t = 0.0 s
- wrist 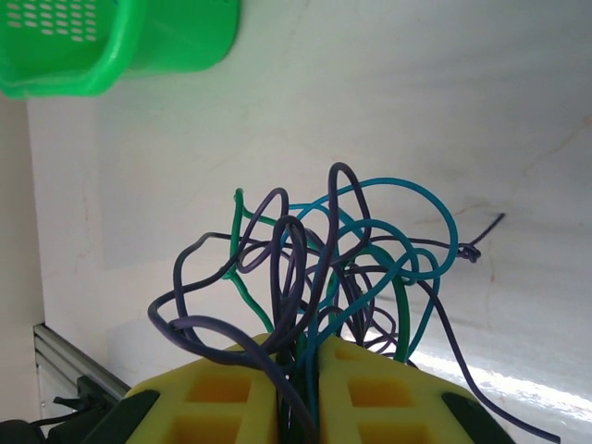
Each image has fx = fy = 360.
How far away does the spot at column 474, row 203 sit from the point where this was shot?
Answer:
0.172 meters
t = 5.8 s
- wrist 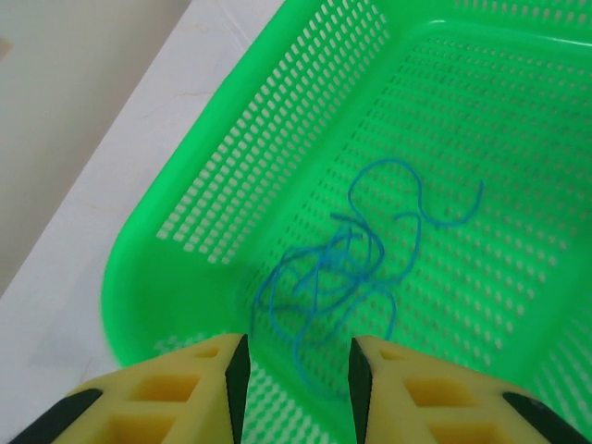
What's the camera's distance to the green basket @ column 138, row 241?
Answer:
0.237 meters
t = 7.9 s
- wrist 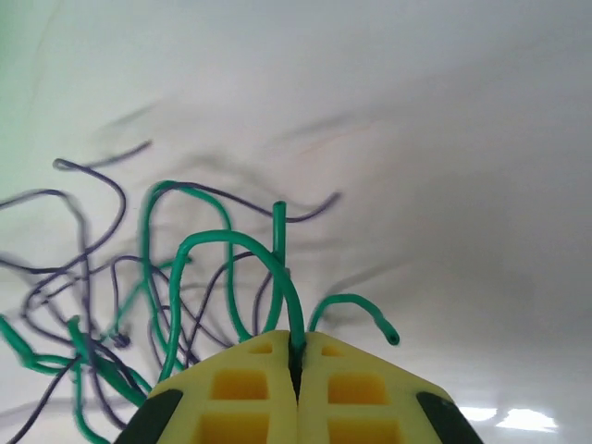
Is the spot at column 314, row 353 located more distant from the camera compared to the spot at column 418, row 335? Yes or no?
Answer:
No
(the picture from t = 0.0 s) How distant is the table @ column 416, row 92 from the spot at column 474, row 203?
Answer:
0.063 meters
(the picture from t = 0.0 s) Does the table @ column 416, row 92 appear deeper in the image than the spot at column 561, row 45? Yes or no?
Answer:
Yes
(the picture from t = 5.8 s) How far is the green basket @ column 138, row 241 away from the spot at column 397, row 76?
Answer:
0.239 meters
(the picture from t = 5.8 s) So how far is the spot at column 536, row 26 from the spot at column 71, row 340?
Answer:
0.488 meters
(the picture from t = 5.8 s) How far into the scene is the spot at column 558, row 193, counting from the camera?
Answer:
0.223 meters
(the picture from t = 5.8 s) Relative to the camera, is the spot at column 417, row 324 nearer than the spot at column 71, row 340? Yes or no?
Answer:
Yes
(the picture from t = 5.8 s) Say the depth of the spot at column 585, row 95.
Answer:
0.235 meters
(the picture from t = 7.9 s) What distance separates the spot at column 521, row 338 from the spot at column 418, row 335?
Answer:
0.030 meters
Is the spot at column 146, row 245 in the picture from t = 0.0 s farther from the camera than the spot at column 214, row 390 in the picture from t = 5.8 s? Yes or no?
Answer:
Yes
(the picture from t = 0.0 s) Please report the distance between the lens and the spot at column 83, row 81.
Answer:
0.207 meters
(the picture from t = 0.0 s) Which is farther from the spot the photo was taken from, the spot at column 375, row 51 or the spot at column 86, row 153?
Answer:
The spot at column 86, row 153
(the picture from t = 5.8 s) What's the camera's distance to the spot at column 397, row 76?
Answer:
0.300 meters
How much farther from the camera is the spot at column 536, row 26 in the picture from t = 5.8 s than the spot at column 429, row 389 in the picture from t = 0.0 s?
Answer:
0.190 meters
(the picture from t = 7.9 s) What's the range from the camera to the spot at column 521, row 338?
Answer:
0.111 meters
